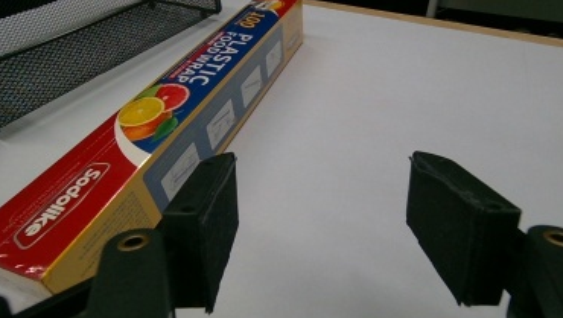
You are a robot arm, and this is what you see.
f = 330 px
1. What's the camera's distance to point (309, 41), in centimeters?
I'd say 39.9 cm.
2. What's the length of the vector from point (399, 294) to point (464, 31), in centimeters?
roughly 36.2 cm
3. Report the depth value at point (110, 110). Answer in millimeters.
Close to 316 mm.
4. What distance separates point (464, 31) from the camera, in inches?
Close to 15.7 in.
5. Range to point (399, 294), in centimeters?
Point (399, 294) sits about 17.8 cm away.
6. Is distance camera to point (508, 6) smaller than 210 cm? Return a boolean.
True
